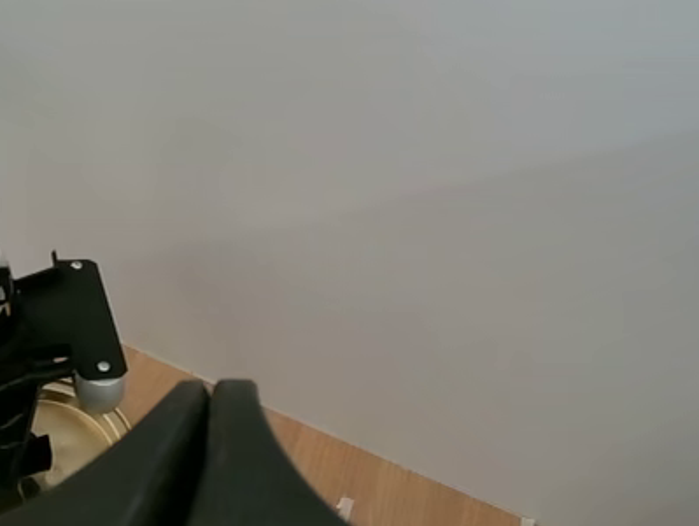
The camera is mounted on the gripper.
Operator: Estimate the distance between the camera and the point at (635, 109).
Robot: 0.426m.
Operator: What's the extra depth of the point at (151, 4) beyond the point at (663, 60)?
Robot: 0.063m.
Operator: the depth at the point at (564, 51)?
Robot: 0.417m.
Operator: Is the point at (570, 407) at a shallower depth than the point at (570, 7)? Answer yes or no.
Robot: No.
Operator: Check whether the distance from the camera to the point at (479, 127) is below 0.7m. Answer yes or no.
Robot: Yes.
Operator: What is the Euclidean distance between the point at (635, 109) and the point at (151, 4)?
Robot: 0.333m.
